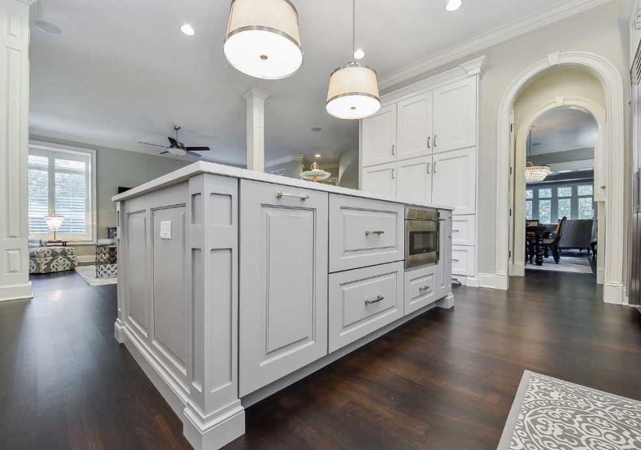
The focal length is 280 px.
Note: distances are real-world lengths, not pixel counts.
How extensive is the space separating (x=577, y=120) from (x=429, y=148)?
4.83 meters

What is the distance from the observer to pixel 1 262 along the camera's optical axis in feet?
8.93

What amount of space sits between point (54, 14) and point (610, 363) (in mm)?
5424

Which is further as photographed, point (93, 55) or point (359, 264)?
point (93, 55)

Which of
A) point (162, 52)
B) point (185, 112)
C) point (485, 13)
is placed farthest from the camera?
point (185, 112)

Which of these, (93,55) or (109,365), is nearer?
(109,365)

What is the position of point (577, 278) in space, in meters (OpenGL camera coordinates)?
(3.60, -0.75, -3.90)

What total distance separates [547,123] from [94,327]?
832cm

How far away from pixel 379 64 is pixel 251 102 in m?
2.16

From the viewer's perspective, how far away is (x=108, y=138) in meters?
6.97

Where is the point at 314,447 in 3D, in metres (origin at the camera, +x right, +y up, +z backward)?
(-0.02, -0.66, -0.83)

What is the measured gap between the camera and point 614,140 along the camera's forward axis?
8.48 ft

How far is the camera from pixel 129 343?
4.95 feet

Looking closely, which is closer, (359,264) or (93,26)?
(359,264)

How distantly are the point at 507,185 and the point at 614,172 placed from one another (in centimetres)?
84

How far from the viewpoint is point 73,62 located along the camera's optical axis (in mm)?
3912

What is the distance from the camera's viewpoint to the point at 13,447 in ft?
2.71

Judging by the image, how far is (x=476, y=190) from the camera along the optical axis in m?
3.28

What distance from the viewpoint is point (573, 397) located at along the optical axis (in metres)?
1.06

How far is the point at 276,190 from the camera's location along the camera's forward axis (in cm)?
98

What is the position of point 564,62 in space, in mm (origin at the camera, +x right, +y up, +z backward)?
(2521, 1677, -2905)

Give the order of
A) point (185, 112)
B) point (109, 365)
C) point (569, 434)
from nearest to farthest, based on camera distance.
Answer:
point (569, 434)
point (109, 365)
point (185, 112)

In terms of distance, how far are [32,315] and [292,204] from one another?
101 inches
